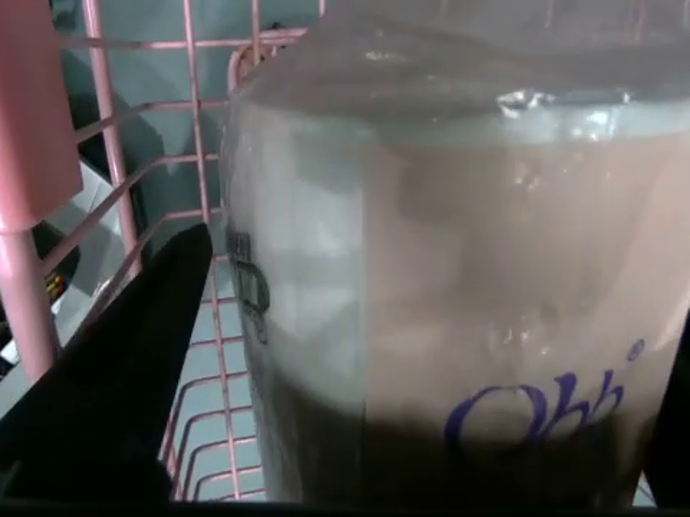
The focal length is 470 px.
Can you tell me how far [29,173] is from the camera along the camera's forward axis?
0.086 meters

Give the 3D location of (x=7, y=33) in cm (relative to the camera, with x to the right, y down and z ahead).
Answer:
(-5.9, -3.9, 8.2)

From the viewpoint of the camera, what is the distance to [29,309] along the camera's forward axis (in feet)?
0.307

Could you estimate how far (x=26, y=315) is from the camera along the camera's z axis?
0.308ft

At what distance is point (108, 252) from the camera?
1.878 ft

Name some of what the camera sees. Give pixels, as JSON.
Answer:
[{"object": "clear-wrapped tissue pack", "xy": [466, 173]}]

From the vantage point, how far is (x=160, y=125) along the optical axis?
742 mm

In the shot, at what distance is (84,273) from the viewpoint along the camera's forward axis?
57.9 cm

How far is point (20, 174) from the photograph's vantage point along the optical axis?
0.274ft

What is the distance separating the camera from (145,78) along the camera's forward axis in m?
0.721
